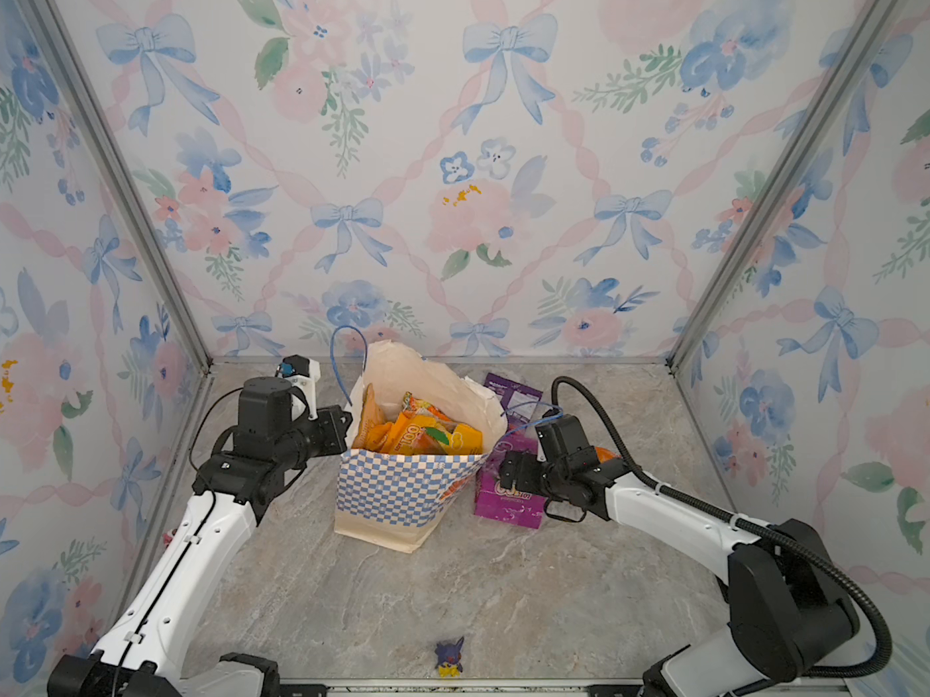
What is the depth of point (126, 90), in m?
0.806
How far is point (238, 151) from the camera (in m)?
0.888
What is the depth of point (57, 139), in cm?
76.7
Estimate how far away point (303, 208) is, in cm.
97.1
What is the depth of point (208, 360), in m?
1.247
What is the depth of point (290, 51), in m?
0.775
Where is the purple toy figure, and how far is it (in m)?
(448, 656), 0.758 m
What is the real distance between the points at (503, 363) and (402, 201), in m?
0.467
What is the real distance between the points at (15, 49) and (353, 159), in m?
0.497
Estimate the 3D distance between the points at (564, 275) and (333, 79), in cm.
59.9
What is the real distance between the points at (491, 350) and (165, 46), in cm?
86.5
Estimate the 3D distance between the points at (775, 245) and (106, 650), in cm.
120.0
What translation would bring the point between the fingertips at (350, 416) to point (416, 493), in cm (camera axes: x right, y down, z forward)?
10.6, 12.4, 0.2
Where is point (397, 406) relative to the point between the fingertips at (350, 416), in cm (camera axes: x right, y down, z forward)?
7.0, -1.7, 23.1
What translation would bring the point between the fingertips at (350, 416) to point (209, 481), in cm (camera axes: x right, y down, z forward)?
-12.1, 6.9, -25.3
